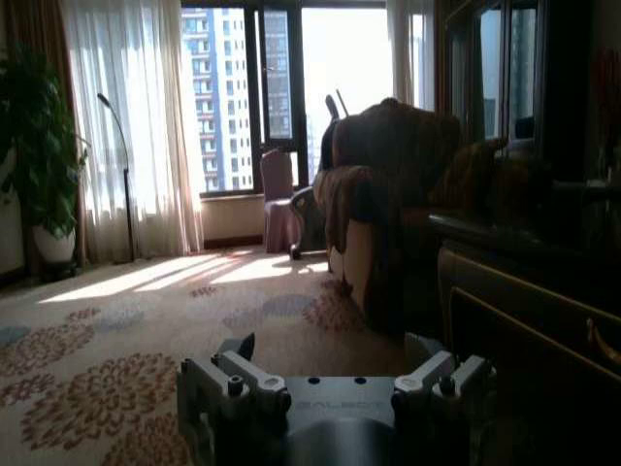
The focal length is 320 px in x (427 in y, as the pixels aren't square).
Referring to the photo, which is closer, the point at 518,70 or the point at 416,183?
the point at 416,183

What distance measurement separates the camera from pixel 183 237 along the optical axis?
3820 mm

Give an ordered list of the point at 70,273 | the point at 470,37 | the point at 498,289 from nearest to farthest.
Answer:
the point at 498,289, the point at 70,273, the point at 470,37

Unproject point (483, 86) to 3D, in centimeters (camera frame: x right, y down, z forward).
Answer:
(195.7, -130.8, 357.9)

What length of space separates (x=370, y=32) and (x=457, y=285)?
377.6cm

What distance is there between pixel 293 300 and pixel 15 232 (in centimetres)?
309.8

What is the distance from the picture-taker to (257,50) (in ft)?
13.121

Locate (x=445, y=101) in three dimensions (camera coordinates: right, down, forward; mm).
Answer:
(1734, -1346, 4084)

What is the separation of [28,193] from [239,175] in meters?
2.081

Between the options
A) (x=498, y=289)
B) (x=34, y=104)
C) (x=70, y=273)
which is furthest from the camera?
(x=70, y=273)

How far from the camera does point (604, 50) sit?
2475 mm

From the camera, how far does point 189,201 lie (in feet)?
12.481

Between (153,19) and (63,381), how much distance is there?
3302 millimetres

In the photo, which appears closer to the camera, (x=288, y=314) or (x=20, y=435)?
(x=20, y=435)

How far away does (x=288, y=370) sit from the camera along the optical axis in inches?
56.49

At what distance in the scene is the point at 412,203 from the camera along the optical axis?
7.219 ft

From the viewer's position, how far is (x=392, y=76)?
13.574ft

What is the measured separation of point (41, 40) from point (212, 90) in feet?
5.694

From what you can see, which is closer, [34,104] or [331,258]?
[331,258]

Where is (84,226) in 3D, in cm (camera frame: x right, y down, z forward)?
(-261.2, -10.9, 359.0)

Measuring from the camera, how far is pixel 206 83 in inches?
153.48

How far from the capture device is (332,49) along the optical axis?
163.42 inches

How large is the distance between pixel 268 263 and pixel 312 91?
198.3cm
